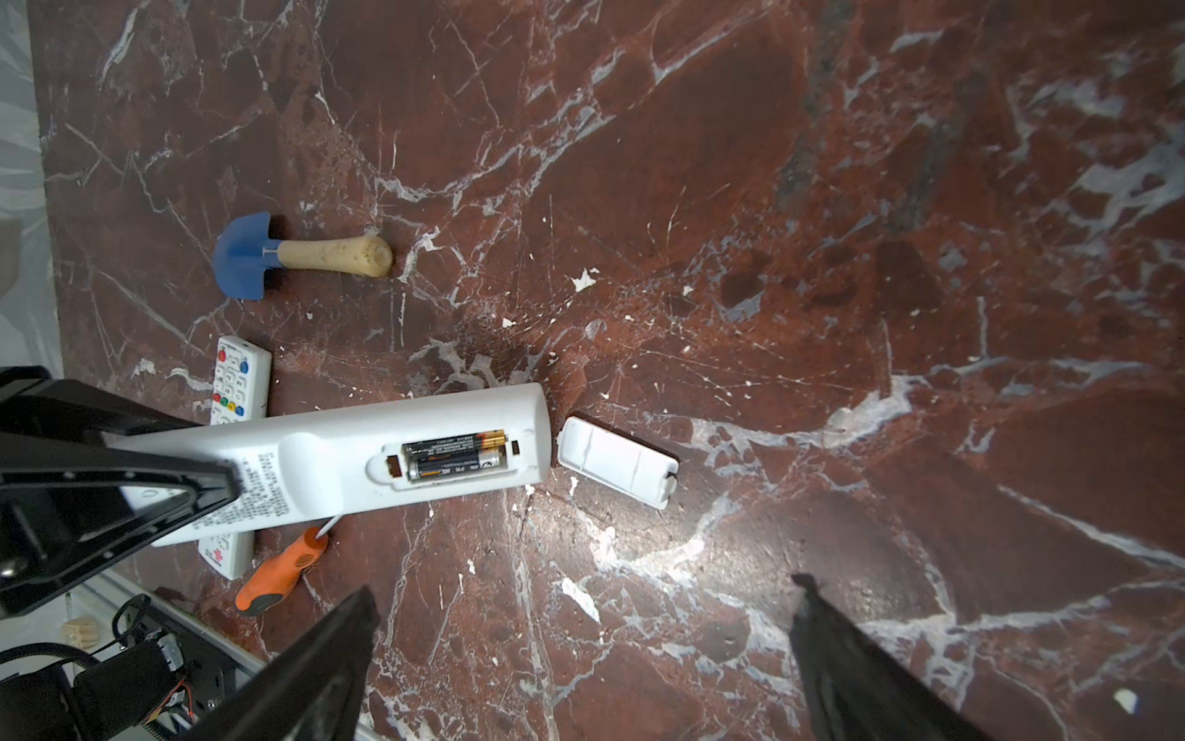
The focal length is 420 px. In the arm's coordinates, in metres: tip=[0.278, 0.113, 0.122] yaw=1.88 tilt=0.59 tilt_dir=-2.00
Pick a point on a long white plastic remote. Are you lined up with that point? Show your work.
Long white plastic remote: pixel (307, 464)
Where the gripper would land: (681, 470)
Error right in the picture ~ -0.143 m
Error up in the picture ~ 0.008 m
Picture right, in the arm's axes = (cos(yaw), sin(yaw)) = (cos(1.88), sin(1.88)) = (-0.304, 0.953)
Picture up, in the arm's axes = (-sin(yaw), cos(yaw)) = (-0.953, -0.304)
Move = error right * picture right + error up * picture up = -0.143 * (-0.304, 0.953) + 0.008 * (-0.953, -0.304) = (0.036, -0.139) m
Goal = tip + move = (0.278, 0.113) + (0.036, -0.139) = (0.314, -0.026) m
Distance to move = sqrt(0.036**2 + (-0.139)**2) = 0.144 m
Lined up (within 0.02 m)? 0.144 >= 0.02, so no
